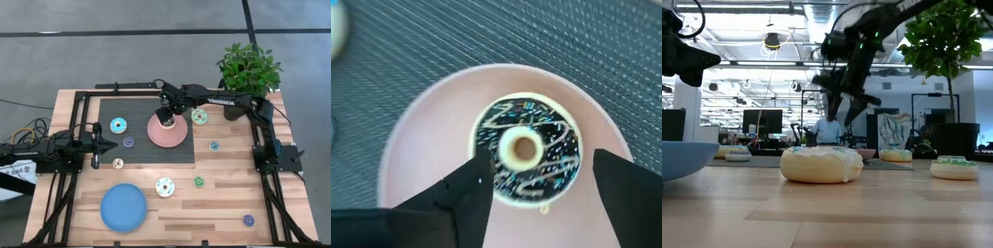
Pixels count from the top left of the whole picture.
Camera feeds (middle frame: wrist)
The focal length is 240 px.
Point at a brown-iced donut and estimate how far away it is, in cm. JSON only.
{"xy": [524, 148], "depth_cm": 16.3}
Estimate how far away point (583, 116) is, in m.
0.17
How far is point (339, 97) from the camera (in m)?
0.23
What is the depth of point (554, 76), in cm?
16.8
